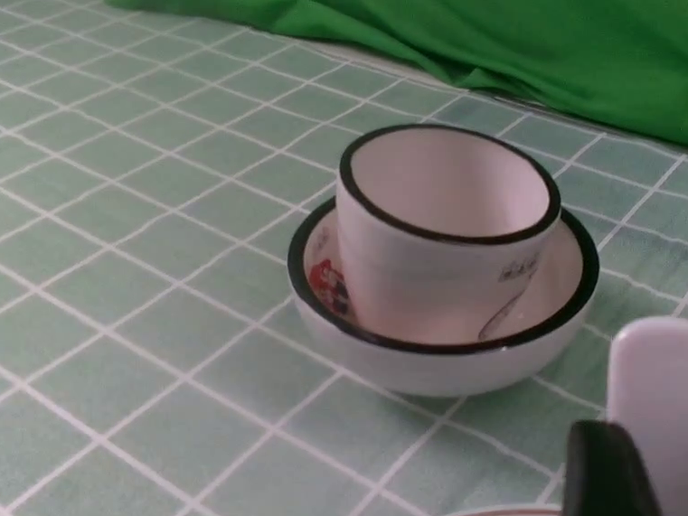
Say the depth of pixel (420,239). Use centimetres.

25.3 centimetres

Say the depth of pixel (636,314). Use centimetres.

34.2 centimetres

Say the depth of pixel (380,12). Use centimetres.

56.1 centimetres

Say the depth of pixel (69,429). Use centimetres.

31.4 centimetres

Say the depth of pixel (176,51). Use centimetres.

59.1 centimetres

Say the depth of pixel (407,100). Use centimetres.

51.6 centimetres

